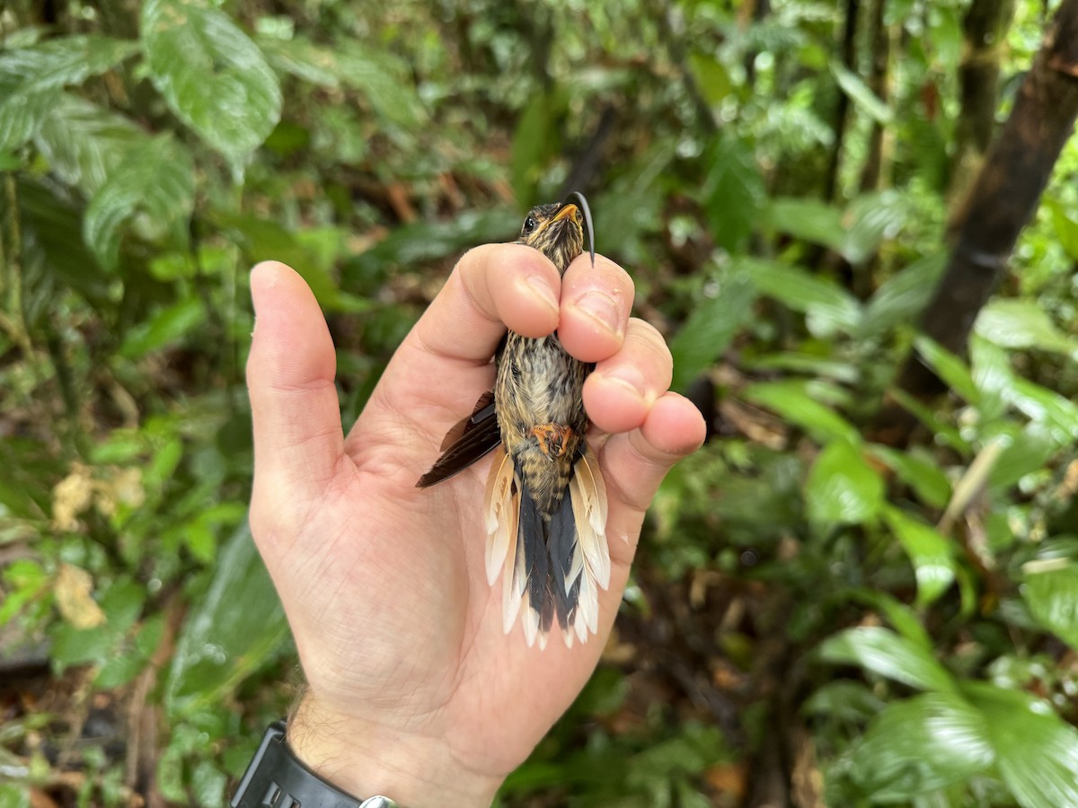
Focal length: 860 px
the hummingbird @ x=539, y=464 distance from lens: 21.5 centimeters.
